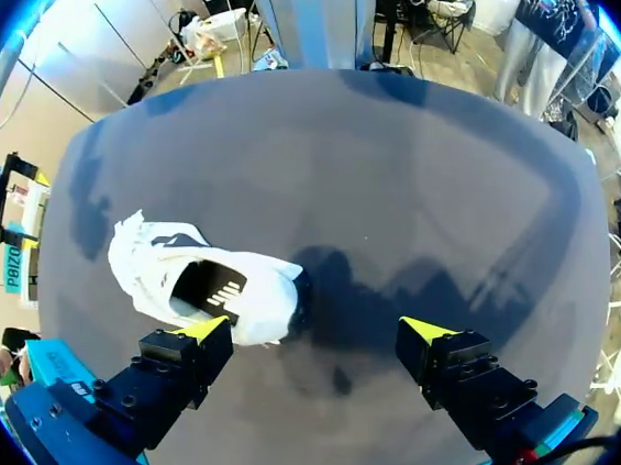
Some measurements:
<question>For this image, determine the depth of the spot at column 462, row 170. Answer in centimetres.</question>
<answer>26 cm.</answer>
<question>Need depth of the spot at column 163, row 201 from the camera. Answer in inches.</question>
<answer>12 in.</answer>
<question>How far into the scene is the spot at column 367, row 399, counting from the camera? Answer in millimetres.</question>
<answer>214 mm.</answer>
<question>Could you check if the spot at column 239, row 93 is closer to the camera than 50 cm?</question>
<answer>Yep.</answer>
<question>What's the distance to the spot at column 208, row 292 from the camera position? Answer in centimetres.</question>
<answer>22 cm.</answer>
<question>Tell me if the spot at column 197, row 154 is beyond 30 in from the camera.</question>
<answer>Nope.</answer>
